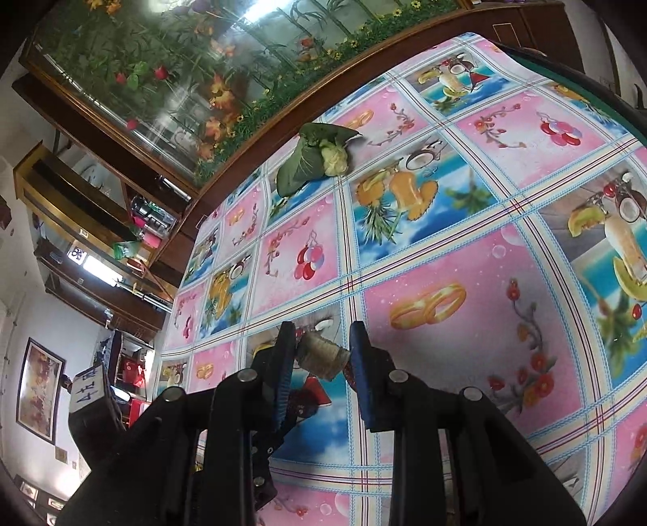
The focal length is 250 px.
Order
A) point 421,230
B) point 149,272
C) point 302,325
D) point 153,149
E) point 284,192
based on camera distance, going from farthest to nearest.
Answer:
1. point 149,272
2. point 153,149
3. point 284,192
4. point 302,325
5. point 421,230

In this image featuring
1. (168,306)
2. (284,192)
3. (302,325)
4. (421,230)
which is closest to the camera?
(421,230)

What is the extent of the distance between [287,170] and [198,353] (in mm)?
304

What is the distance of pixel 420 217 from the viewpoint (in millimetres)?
189

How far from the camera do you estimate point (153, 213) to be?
1.52 m

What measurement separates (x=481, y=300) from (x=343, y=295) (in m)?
0.11

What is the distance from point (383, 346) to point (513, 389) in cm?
9.1

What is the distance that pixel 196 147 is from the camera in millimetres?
1163

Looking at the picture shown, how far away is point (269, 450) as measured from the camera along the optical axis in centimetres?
13.5

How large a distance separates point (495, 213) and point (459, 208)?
3.1 cm

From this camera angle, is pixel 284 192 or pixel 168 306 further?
pixel 168 306

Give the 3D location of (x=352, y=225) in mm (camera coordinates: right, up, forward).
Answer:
(31, 40, 240)

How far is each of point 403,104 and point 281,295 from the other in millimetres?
303

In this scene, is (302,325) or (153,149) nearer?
(302,325)

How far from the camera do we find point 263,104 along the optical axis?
101.2 centimetres

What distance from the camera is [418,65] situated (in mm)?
267

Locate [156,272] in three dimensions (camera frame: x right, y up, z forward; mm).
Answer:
(-1410, -47, 1812)

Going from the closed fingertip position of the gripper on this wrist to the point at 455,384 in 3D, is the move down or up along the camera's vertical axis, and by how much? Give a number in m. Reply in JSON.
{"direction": "down", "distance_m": 0.030}

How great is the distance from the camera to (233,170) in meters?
1.21

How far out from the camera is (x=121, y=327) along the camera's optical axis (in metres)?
2.96

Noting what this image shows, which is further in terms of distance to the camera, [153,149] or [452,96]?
[153,149]

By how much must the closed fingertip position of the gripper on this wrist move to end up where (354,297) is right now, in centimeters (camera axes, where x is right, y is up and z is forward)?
(2.6, 1.3, 6.5)

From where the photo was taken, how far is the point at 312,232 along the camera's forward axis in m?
0.28

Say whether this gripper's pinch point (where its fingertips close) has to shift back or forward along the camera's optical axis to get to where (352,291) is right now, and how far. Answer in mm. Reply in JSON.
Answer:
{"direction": "forward", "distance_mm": 69}

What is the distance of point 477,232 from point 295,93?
45.24 inches

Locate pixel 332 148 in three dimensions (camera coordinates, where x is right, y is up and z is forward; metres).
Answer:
(0.015, 0.145, 0.282)

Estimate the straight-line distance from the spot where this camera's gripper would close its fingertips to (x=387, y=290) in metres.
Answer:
0.07
